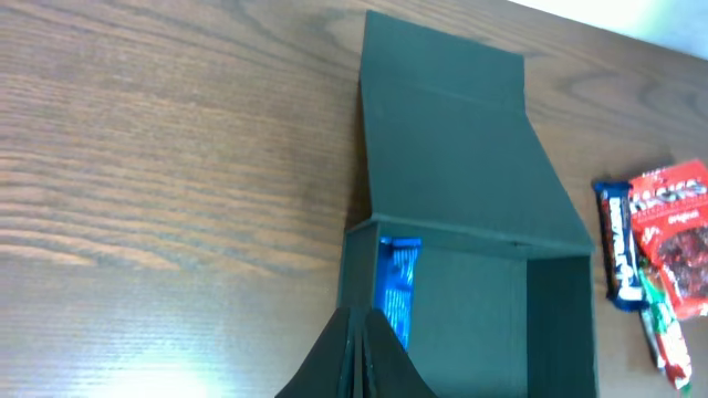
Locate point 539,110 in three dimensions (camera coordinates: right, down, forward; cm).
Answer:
(21.6, -10.6, 42.3)

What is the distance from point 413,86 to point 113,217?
0.296 meters

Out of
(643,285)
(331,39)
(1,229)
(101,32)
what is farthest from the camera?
(643,285)

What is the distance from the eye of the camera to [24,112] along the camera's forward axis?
274mm

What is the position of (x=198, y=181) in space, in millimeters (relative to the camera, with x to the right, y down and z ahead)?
(-133, -15, 300)

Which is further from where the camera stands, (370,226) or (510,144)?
(510,144)

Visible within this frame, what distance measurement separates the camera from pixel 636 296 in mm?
375

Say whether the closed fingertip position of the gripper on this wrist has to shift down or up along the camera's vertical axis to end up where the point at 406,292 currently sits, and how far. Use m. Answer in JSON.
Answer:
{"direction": "down", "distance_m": 0.041}

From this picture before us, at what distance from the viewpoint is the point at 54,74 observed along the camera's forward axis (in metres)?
0.285

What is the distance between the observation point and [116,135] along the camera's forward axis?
28.9 cm

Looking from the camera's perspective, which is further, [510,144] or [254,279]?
[510,144]

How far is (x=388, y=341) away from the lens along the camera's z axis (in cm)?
7.3

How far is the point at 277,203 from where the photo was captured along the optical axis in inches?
12.39

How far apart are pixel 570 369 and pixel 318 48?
1.230 ft

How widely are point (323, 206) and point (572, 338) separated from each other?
245mm

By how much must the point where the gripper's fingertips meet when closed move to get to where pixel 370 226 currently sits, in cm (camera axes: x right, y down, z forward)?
(1.0, -1.4, 17.0)

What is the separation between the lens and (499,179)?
316 mm

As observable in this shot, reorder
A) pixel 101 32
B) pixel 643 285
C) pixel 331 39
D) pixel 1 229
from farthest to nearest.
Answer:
1. pixel 643 285
2. pixel 331 39
3. pixel 101 32
4. pixel 1 229

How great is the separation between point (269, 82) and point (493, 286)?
294 millimetres

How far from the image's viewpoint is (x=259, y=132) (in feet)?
1.058

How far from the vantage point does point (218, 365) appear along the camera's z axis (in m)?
0.277

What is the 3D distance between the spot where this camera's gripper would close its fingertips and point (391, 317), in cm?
19.3

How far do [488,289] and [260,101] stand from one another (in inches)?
11.15

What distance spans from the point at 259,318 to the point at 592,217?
1.251 feet

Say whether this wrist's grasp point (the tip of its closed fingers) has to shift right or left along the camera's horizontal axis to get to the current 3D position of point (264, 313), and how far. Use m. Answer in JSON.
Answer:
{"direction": "left", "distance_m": 0.075}

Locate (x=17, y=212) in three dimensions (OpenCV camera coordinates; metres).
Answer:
(-0.248, 0.010, 0.260)
